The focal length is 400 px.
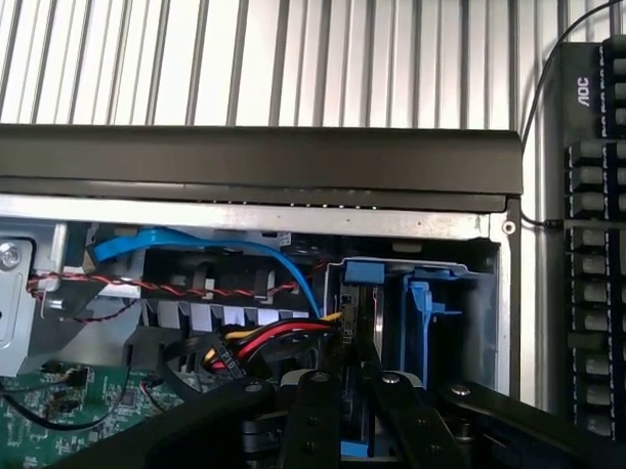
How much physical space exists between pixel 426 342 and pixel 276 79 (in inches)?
11.18

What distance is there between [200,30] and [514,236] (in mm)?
364

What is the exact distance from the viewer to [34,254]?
259mm

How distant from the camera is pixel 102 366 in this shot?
33.0 cm

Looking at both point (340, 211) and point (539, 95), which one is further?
point (539, 95)

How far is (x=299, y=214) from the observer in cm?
16.5

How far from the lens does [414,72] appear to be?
36.0 centimetres

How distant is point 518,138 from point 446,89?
0.711 feet

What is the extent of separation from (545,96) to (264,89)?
0.243 metres

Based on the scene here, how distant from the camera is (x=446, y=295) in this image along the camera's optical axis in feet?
0.674

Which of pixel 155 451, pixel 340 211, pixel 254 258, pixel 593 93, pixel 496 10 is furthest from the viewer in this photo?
pixel 496 10

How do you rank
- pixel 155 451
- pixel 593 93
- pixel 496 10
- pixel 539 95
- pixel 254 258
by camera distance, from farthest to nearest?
pixel 496 10 > pixel 539 95 > pixel 593 93 > pixel 254 258 > pixel 155 451

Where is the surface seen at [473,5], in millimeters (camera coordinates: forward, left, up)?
(363, -146, 207)

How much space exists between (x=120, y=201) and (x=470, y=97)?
11.81 inches

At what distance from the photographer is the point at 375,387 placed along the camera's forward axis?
0.338ft

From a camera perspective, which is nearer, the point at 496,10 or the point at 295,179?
the point at 295,179

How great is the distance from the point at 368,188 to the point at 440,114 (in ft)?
0.741

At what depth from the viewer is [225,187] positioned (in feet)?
0.561

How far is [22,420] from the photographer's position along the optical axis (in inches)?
12.94

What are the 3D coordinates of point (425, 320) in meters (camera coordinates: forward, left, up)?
(0.188, -0.053, -0.040)

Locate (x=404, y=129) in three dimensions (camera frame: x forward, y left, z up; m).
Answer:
(0.170, -0.038, 0.044)

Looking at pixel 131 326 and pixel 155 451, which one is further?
pixel 131 326

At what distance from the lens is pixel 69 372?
1.071 ft
